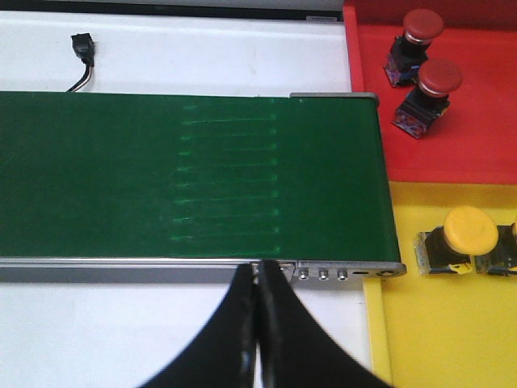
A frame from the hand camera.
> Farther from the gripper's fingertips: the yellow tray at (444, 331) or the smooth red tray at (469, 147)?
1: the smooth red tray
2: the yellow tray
1: the smooth red tray
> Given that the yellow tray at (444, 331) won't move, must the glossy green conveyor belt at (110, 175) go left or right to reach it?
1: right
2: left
1: right
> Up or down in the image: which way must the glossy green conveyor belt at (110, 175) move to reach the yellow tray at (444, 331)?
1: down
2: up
1: down
